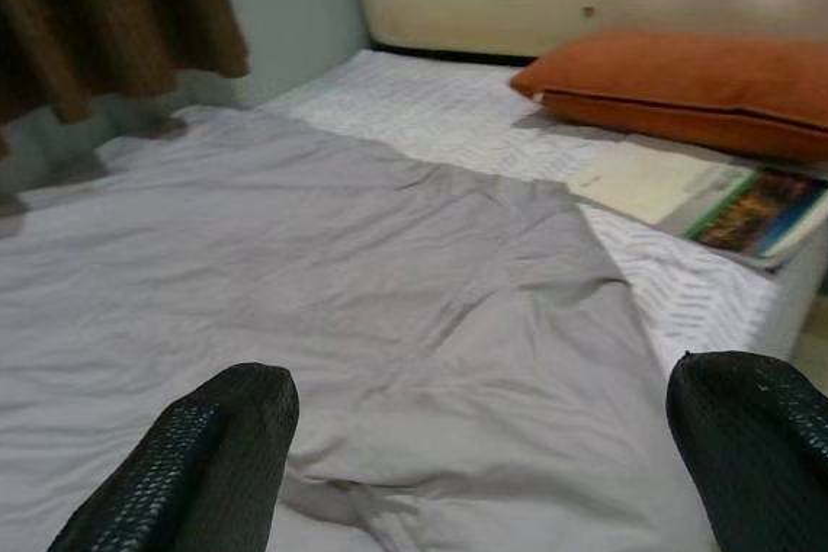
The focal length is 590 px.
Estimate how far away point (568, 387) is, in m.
0.400
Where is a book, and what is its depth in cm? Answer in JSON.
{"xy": [754, 211], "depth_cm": 65.2}
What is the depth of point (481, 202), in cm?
70.5
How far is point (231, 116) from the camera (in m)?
0.955
